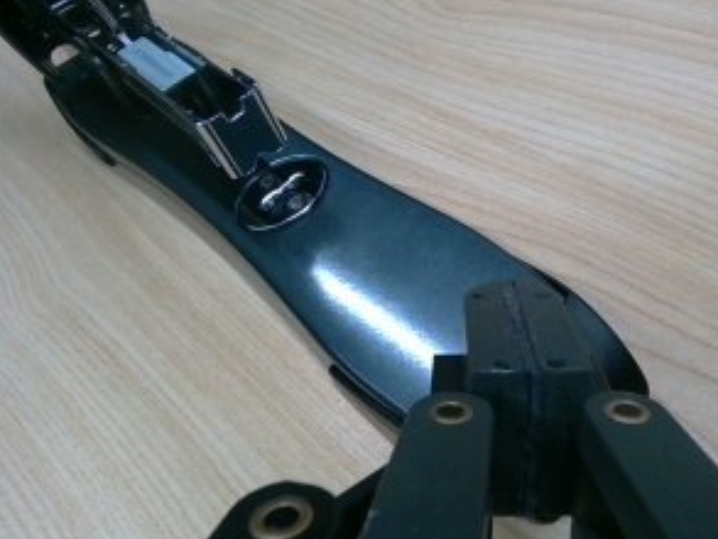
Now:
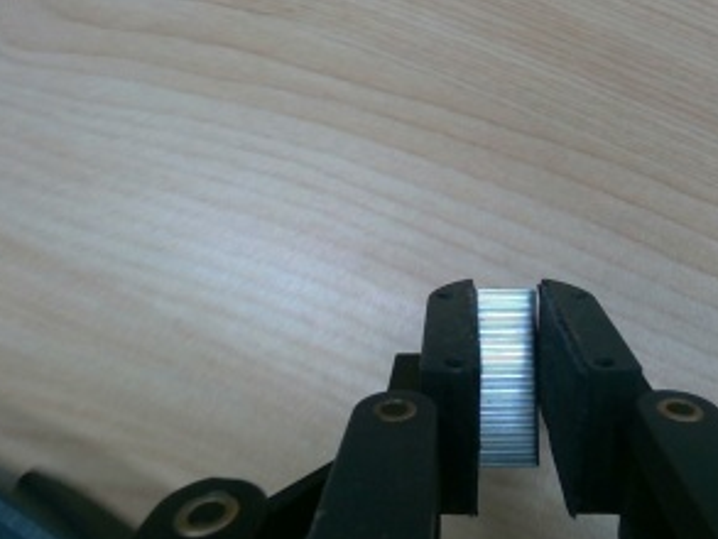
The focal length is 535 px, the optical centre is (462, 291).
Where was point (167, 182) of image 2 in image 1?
[557, 85]
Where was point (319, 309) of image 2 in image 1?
[683, 169]
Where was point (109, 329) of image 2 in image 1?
[509, 166]
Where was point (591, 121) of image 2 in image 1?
out of view
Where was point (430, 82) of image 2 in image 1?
out of view
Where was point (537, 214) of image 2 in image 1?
out of view
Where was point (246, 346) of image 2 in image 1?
[620, 186]
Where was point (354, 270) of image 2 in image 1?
[712, 147]
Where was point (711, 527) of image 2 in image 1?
on the gripper
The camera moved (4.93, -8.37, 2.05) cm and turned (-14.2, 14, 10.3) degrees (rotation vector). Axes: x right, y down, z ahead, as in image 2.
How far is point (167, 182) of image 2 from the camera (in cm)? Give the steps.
Same point in image 1: (557, 85)
Lens distortion: small
Corrected for the turn = (557, 85) rotated by (14.2, -14, -10.3) degrees = (373, -89)
Shift in y = -89 − 182 = -271 px
Pixels from centre = -89 − 291 = -380 px
Depth = (focal length × move down − pixels from centre × move ahead) ÷ shift = (535 × (-8.37) − (-380) × 2.05) ÷ (-271) = (-4477.95 − (-779)) ÷ (-271) = -3698.95 ÷ (-271) = 13.6 cm
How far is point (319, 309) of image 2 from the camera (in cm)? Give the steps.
Same point in image 1: (683, 169)
Lens distortion: small
Corrected for the turn = (683, 169) rotated by (14.2, -14, -10.3) degrees = (518, 3)
Shift in y = 3 − 309 = -306 px
Pixels from centre = 3 − 291 = -288 px
Depth = (focal length × move down − pixels from centre × move ahead) ÷ shift = (535 × (-8.37) − (-288) × 2.05) ÷ (-306) = (-4477.95 − (-590.4)) ÷ (-306) = -3887.55 ÷ (-306) = 12.7 cm
